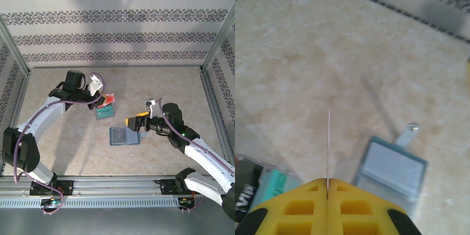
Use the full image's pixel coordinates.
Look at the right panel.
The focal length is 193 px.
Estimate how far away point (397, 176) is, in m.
0.311
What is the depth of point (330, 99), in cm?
37.7
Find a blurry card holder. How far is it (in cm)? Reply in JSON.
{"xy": [390, 169], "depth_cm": 31.6}
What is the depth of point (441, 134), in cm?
37.3
